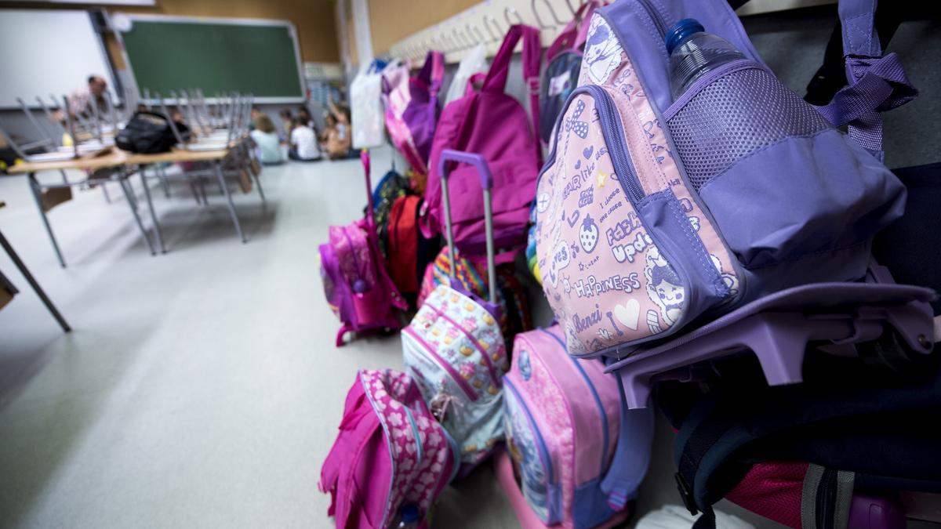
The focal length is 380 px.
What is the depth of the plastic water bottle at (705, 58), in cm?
42.8
